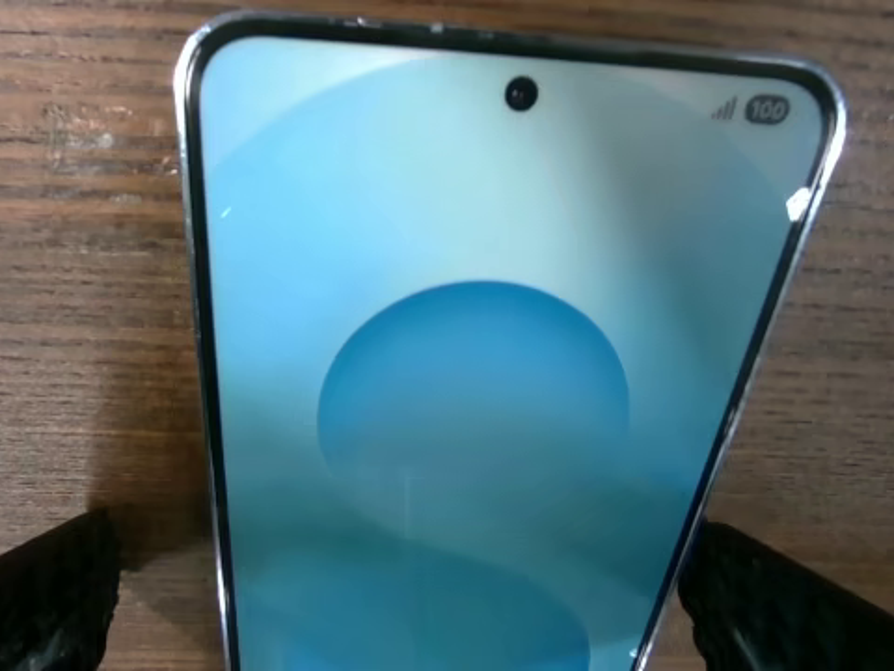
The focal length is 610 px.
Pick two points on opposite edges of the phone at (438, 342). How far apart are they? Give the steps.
True span ≈ 7.1 cm
Edge pixels: (198, 342), (762, 342)
Span in the image = 762 - 198 = 564 px
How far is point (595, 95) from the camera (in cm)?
6.3
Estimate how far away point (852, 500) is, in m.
0.101
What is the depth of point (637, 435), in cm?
8.2
